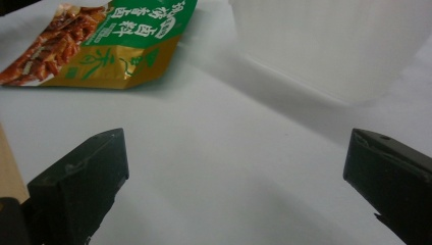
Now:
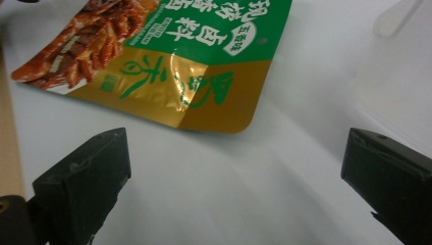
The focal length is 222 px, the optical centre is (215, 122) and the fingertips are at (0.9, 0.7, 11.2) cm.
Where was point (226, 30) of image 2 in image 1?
[157, 25]
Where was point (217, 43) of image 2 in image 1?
[150, 34]
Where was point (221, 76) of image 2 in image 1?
[152, 52]
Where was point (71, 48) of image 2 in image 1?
[39, 55]
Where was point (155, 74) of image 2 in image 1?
[106, 59]
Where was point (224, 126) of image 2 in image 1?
[152, 76]
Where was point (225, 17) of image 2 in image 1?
[156, 17]
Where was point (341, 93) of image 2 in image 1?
[236, 50]
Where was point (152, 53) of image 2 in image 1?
[102, 47]
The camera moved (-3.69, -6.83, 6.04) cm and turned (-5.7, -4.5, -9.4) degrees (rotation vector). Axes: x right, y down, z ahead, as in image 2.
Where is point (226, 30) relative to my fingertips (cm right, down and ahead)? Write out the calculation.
Same point in image 1: (157, 25)
Lens distortion: small
With the camera's turn undone = (157, 25) rotated by (5.7, 4.5, 9.4) degrees = (192, -8)
Shift in y = -8 − 30 = -38 px
Pixels from centre = -8 − 122 = -130 px
Depth = (focal length × move down − pixels from centre × move ahead) ÷ shift = (222 × (-6.83) − (-130) × 6.04) ÷ (-38) = (-1516.26 − (-785.2)) ÷ (-38) = -731.06 ÷ (-38) = 19.2 cm
Right of the camera = (x − centre x) × depth ÷ focal length = (226 − 215) × 19.2 ÷ 222 = 1.0 cm
Down from the camera = (y − centre y) × depth ÷ focal length = (30 − 122) × 19.2 ÷ 222 = -8.0 cm
Offset = (right, down, depth) − fingertips = (1.0, -8.0, 19.2) − (0.9, 0.7, 11.2) = (0.1, -8.7, 8.0) cm
Between the fingers? no
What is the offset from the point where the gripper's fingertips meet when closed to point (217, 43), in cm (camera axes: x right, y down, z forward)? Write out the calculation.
Same point in image 1: (150, 34)
Lens distortion: small
With the camera's turn undone = (150, 34) rotated by (5.7, 4.5, 9.4) degrees = (183, 1)
Shift in y = 1 − 43 = -42 px
Pixels from centre = 1 − 122 = -121 px
Depth = (focal length × move down − pixels from centre × move ahead) ÷ shift = (222 × (-6.83) − (-121) × 6.04) ÷ (-42) = (-1516.26 − (-730.84)) ÷ (-42) = -785.42 ÷ (-42) = 18.7 cm
Right of the camera = (x − centre x) × depth ÷ focal length = (217 − 215) × 18.7 ÷ 222 = 0.2 cm
Down from the camera = (y − centre y) × depth ÷ focal length = (43 − 122) × 18.7 ÷ 222 = -6.7 cm
Offset = (right, down, depth) − fingertips = (0.2, -6.7, 18.7) − (0.9, 0.7, 11.2) = (-0.7, -7.4, 7.5) cm
Between the fingers? no
